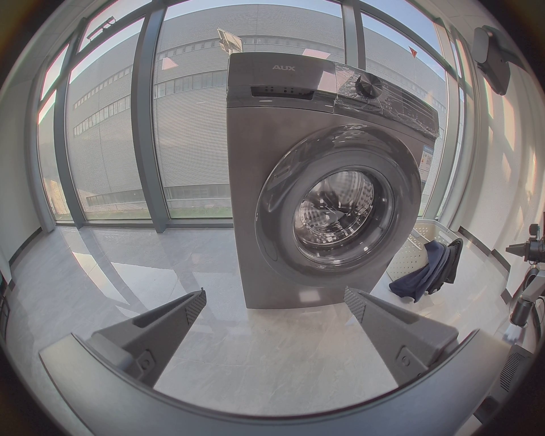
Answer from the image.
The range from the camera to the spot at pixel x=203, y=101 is 30.2 inches.
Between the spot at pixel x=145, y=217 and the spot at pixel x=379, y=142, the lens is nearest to the spot at pixel x=379, y=142.
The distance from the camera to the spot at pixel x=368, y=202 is 14.6 inches.
